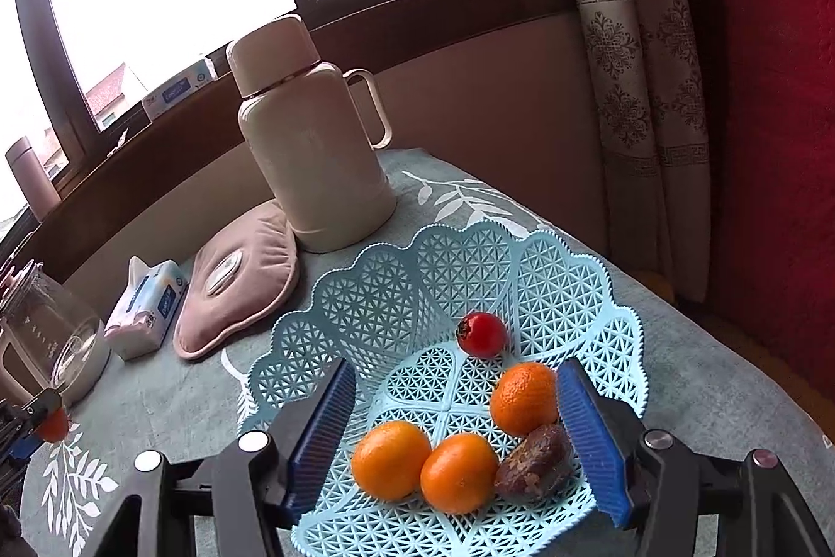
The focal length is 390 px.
> Hey, how wide's the small red fruit at pixel [479, 333]?
29 mm
